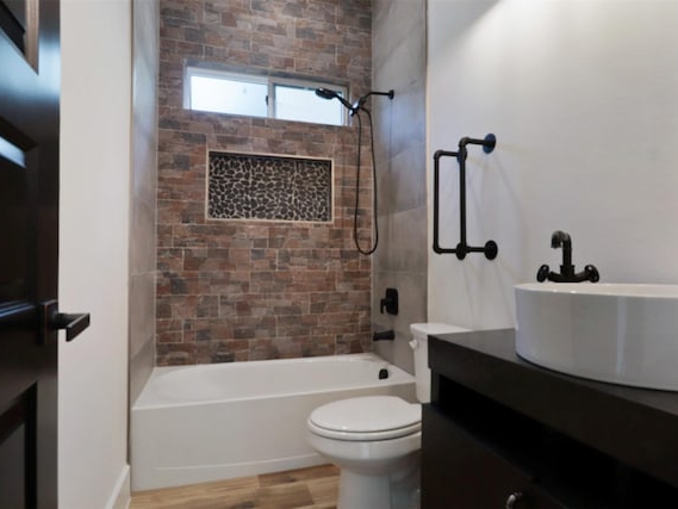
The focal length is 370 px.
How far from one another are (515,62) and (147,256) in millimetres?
2088

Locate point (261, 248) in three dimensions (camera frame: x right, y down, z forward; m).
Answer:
(-0.55, -0.04, 2.60)

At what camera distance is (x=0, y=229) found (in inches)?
21.3

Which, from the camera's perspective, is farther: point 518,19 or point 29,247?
point 518,19

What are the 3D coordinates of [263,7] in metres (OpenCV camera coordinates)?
(-0.54, -1.75, 2.62)

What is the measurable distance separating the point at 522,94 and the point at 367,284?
1.69 metres

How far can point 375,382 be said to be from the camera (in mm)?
2216

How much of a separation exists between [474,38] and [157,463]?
99.6 inches

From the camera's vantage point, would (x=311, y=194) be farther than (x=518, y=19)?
Yes

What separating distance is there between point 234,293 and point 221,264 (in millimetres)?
224

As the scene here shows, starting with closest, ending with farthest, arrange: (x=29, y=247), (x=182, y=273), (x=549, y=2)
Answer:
(x=29, y=247)
(x=549, y=2)
(x=182, y=273)

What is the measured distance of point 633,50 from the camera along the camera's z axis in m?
1.09

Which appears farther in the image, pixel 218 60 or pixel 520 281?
pixel 218 60

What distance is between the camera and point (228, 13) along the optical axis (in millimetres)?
2550

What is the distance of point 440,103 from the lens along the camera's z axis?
1.99 meters

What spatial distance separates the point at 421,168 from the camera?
7.08ft

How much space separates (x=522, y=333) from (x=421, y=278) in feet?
4.28

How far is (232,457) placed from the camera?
74.7 inches

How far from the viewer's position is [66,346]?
99 cm

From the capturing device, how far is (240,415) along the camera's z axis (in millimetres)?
1917

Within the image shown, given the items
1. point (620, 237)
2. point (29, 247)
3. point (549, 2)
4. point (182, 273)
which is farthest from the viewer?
point (182, 273)

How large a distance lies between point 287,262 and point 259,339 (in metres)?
0.57

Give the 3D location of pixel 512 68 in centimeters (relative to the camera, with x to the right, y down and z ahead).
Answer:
(70, -75, 152)
